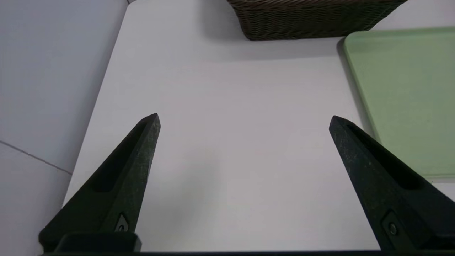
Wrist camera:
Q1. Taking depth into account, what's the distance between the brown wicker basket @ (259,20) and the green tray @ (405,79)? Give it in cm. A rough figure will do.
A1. 25 cm.

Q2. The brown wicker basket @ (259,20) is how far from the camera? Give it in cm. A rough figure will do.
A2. 37 cm.

